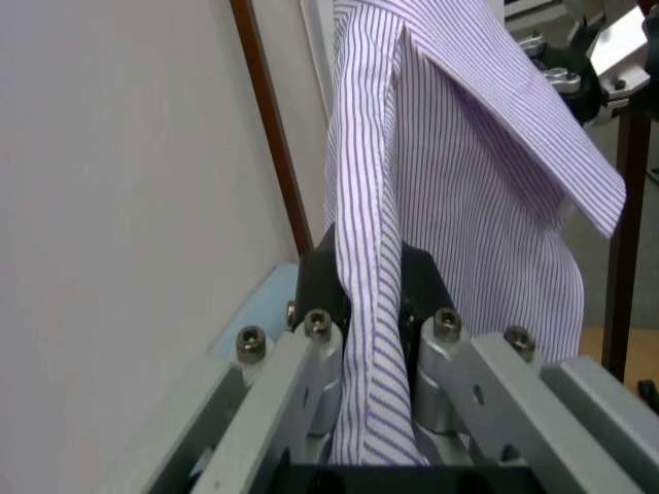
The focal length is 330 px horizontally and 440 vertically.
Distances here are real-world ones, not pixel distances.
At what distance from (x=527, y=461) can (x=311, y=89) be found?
110.0cm

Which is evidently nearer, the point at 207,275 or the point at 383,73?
the point at 383,73

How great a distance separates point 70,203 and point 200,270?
0.771ft

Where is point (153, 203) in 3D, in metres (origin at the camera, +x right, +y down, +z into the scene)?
(-0.288, -0.058, 0.555)

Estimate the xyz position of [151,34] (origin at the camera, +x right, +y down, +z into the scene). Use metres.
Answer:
(-0.295, -0.272, 0.559)

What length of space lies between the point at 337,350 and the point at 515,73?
137 mm

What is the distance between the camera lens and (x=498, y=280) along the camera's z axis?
18.1 cm

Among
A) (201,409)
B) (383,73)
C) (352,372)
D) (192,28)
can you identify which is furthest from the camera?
(192,28)

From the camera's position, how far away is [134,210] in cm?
52.5

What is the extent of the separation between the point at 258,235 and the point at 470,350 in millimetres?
757

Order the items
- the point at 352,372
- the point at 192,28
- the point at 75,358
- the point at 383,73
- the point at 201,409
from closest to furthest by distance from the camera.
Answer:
the point at 201,409 → the point at 352,372 → the point at 383,73 → the point at 75,358 → the point at 192,28

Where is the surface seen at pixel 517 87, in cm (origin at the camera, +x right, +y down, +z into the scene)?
(9.0, -5.7, 15.7)

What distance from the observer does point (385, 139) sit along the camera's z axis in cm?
12.5

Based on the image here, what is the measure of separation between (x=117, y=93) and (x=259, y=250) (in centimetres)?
39.1

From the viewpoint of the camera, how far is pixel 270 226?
33.57 inches

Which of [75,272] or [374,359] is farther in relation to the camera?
[75,272]

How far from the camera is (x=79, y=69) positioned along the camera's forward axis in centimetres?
45.7

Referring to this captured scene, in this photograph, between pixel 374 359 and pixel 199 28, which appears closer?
pixel 374 359

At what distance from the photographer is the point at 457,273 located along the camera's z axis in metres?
0.181

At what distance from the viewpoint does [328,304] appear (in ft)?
0.347

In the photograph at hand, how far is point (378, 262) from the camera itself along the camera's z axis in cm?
10.8

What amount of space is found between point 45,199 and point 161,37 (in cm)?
28.5

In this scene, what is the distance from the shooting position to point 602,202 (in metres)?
0.155
